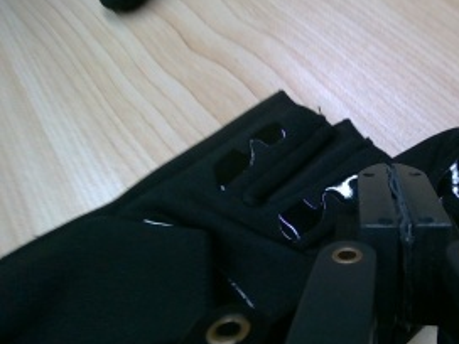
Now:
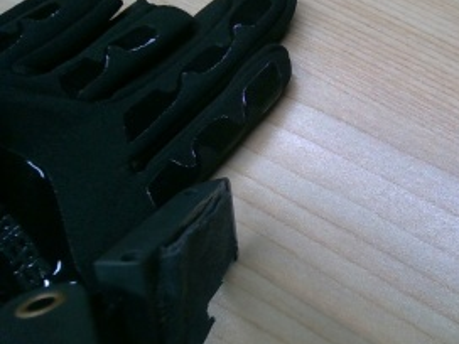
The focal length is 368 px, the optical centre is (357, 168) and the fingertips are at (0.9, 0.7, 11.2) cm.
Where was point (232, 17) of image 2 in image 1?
[439, 182]
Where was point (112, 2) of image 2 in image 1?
[328, 132]
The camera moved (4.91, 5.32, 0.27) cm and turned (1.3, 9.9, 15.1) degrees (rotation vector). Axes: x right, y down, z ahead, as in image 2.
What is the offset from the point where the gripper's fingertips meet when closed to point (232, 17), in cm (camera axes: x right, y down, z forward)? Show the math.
In image 1: (439, 182)
Lens distortion: small
Corrected for the turn = (439, 182) rotated by (-1.3, -9.9, -15.1) degrees = (377, 177)
Disparity in y = 177 − 17 = 160 px
Pixels from centre = 177 − 168 = 9 px
Depth = (focal length × move down − pixels from centre × move ahead) / disparity = (368 × 5.32 − 9 × 0.27) / 160 = (1957.76 − 2.43) / 160 = 1955.33 / 160 = 12.2 cm
Right of the camera = (x − centre x) × depth / focal length = (232 − 357) × 12.2 / 368 = -4.1 cm
Down from the camera = (y − centre y) × depth / focal length = (17 − 168) × 12.2 / 368 = -5.0 cm
Offset = (right, down, depth) − fingertips = (-4.1, -5.0, 12.2) − (0.9, 0.7, 11.2) = (-5.0, -5.7, 1.0) cm
Is that point where the fingertips would close? no
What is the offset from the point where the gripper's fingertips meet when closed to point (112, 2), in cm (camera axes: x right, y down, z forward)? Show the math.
In image 1: (328, 132)
Lens distortion: small
Corrected for the turn = (328, 132) rotated by (-1.3, -9.9, -15.1) degrees = (256, 157)
Disparity in y = 157 − 2 = 155 px
Pixels from centre = 157 − 168 = -11 px
Depth = (focal length × move down − pixels from centre × move ahead) / disparity = (368 × 5.32 − (-11) × 0.27) / 155 = (1957.76 − (-2.97)) / 155 = 1960.73 / 155 = 12.6 cm
Right of the camera = (x − centre x) × depth / focal length = (112 − 357) × 12.6 / 368 = -8.4 cm
Down from the camera = (y − centre y) × depth / focal length = (2 − 168) × 12.6 / 368 = -5.7 cm
Offset = (right, down, depth) − fingertips = (-8.4, -5.7, 12.6) − (0.9, 0.7, 11.2) = (-9.3, -6.4, 1.4) cm
Is that point where the fingertips would close? no
